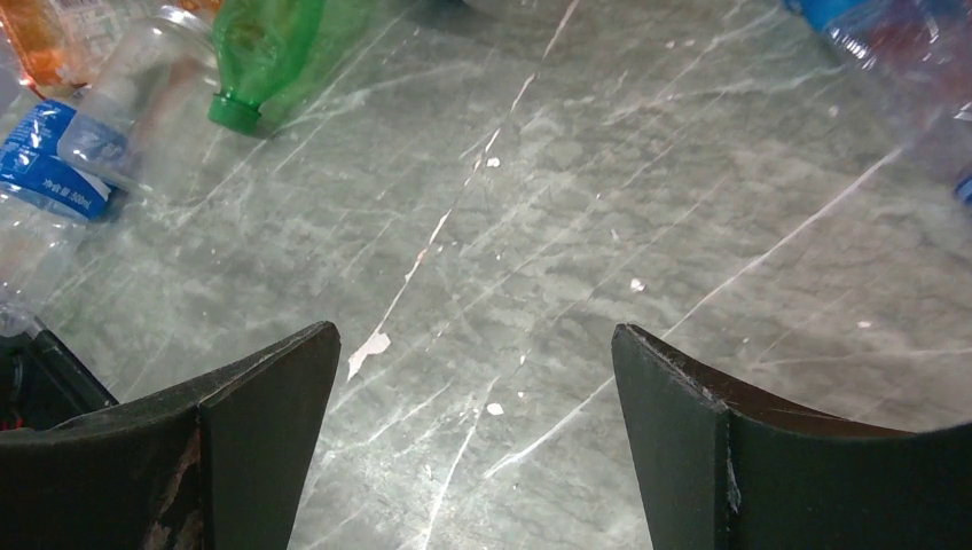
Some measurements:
Does the green cap lie left or right of the jaws?
Left.

Is the bottle near (156, 85) sitting left or right of the fingertips?
Left.

How far is the green cap in front of your fingers, counting only the gripper's forward direction (cm)?
21.8 centimetres.

